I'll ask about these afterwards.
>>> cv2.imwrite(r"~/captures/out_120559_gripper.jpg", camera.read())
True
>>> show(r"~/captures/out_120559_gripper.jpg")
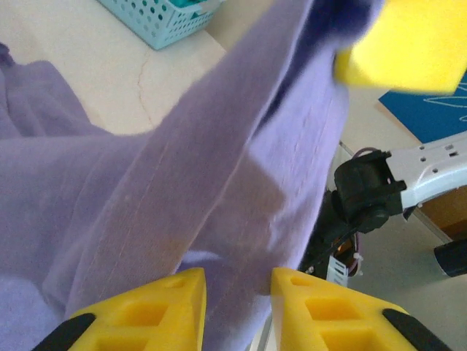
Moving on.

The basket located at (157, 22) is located 44.5 centimeters from the end effector's fingertips.
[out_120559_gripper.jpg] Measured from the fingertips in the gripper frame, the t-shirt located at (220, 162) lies 0.5 centimeters to the left, 4.1 centimeters up and 0.3 centimeters forward.
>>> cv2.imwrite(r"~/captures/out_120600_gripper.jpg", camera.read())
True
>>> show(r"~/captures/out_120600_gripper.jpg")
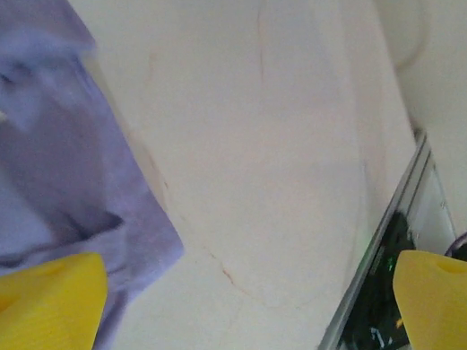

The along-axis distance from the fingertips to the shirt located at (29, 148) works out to 6.7 centimeters.
